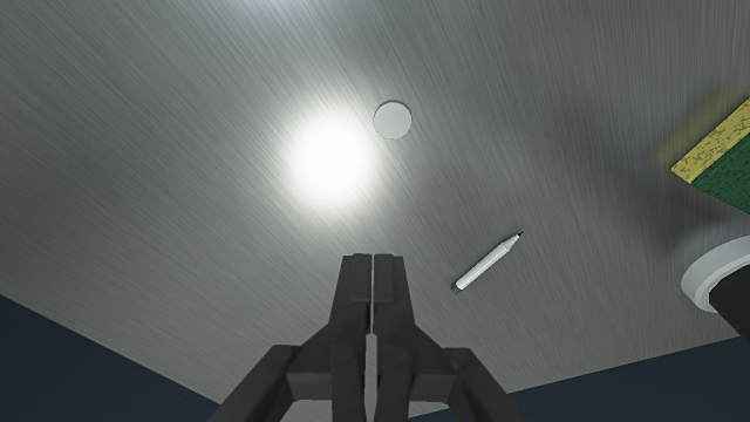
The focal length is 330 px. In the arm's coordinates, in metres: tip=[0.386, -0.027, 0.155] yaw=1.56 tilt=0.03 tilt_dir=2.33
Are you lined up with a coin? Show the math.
Coin: pixel (391, 120)
Spot straight below the gripper: (371, 122)
Error right in the picture ≈ 0.014 m
Error up in the picture ≈ 0.003 m
Picture right, in the arm's axes = (cos(yaw), sin(yaw)) = (cos(1.56), sin(1.56)) = (0.011, 1.000)
Picture up, in the arm's axes = (-sin(yaw), cos(yaw)) = (-1.000, 0.011)
Move = error right × picture right + error up × picture up = 0.014 × (0.011, 1.000) + 0.003 × (-1.000, 0.011) = (-0.003, 0.014) m
Target = tip + move = (0.386, -0.027) + (-0.003, 0.014) = (0.383, -0.013) m
Distance to move = √((-0.003)² + 0.014²) = 0.014 m
Lined up (within 0.02 m)? 0.014 < 0.02, so yes
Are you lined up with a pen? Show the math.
Pen: pixel (484, 264)
Spot straight below the gripper: (371, 122)
Error right in the picture ≈ 0.102 m
Error up in the picture ≈ -0.127 m
Picture right, in the arm's axes = (cos(yaw), sin(yaw)) = (cos(1.56), sin(1.56)) = (0.011, 1.000)
Picture up, in the arm's axes = (-sin(yaw), cos(yaw)) = (-1.000, 0.011)
Move = error right × picture right + error up × picture up = 0.102 × (0.011, 1.000) + (-0.127) × (-1.000, 0.011) = (0.128, 0.101) m
Target = tip + move = (0.386, -0.027) + (0.128, 0.101) = (0.514, 0.074) m
Distance to move = √(0.128² + 0.101²) = 0.163 m
Lined up (within 0.02 m)? 0.163 ≥ 0.02, so no
